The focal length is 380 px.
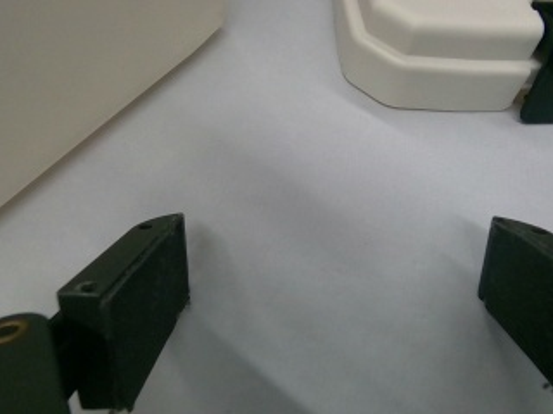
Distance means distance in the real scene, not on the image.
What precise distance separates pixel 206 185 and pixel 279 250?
0.032 metres

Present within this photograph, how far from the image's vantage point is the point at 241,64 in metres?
0.143

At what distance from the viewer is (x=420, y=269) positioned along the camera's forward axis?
0.103 m

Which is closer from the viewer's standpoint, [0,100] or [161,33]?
[0,100]

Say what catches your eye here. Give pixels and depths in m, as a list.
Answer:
- lid (436, 52): 0.114 m
- bin wall (44, 95): 0.105 m

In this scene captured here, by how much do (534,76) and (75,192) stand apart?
0.494 ft

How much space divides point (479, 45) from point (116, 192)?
0.397 ft

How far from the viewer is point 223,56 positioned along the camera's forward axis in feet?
0.479

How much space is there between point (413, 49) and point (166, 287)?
0.323ft

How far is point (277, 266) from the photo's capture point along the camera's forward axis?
0.106m

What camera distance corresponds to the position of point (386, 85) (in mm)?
125

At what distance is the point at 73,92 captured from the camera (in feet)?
0.366

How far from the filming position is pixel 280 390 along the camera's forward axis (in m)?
0.092

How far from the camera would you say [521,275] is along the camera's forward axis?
7.2 centimetres

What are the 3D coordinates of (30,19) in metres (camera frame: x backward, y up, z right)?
(-0.092, 0.045, -0.059)

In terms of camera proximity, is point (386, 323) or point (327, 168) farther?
point (327, 168)

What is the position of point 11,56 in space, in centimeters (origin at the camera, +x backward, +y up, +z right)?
(-9.3, 3.7, -6.4)
